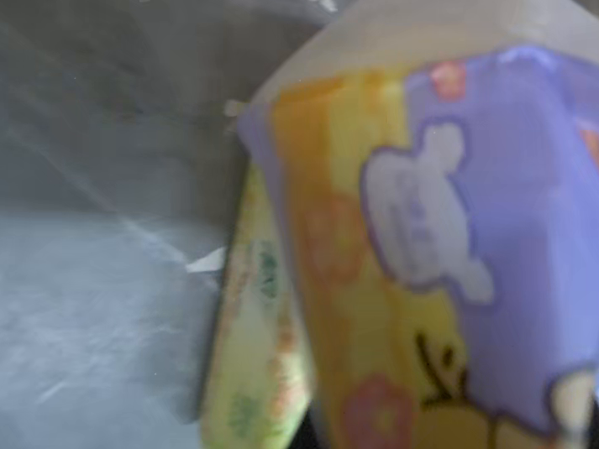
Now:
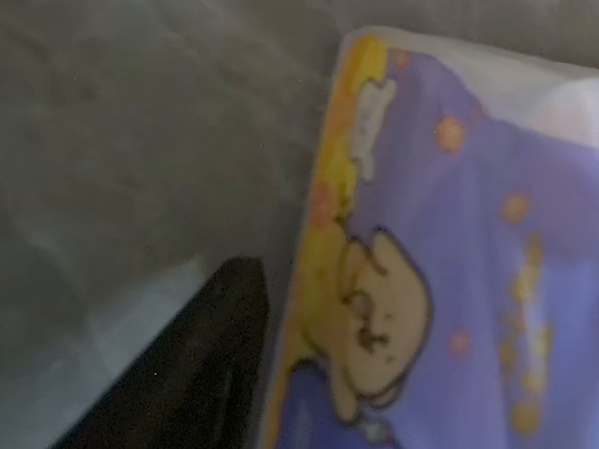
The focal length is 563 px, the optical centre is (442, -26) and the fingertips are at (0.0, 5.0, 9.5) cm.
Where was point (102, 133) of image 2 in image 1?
out of view
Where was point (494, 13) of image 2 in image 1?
[194, 24]
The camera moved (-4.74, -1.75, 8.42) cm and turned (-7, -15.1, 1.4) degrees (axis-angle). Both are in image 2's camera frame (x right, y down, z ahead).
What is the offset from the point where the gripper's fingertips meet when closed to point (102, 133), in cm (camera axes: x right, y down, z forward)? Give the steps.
In image 1: out of view, so can't triangulate
Depth by eye: about 9.5 cm
Right of the camera: about -5.7 cm
Down from the camera: about 2.5 cm
From the fingertips = (right, down, depth) - fingertips = (-5.7, 2.5, 9.5) - (0.0, 5.0, 9.5) = (-5.7, -2.5, 0.0) cm
Between the fingers? no
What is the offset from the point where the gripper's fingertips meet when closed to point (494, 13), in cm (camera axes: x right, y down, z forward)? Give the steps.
In image 1: (194, 24)
Lens distortion: small
Corrected for the turn = (194, 24) rotated by (7, 15.1, -1.4) degrees = (357, -43)
Shift in x = 357 - 494 = -137 px
Pixels from centre = 357 - 442 = -85 px
Depth = (focal length * move right - pixels from centre * move ahead) / shift = (563 * (-4.74) - (-85) * 8.42) / (-137) = (-2668.62 - (-715.7)) / (-137) = -1952.92 / (-137) = 14.3 cm
Right of the camera = (x - centre x) * depth / focal length = (494 - 442) * 14.3 / 563 = 1.3 cm
Down from the camera = (y - centre y) * depth / focal length = (13 - (-26)) * 14.3 / 563 = 1.0 cm
From the fingertips = (right, down, depth) - fingertips = (1.3, 1.0, 14.3) - (0.0, 5.0, 9.5) = (1.3, -4.0, 4.8) cm
Between the fingers? no
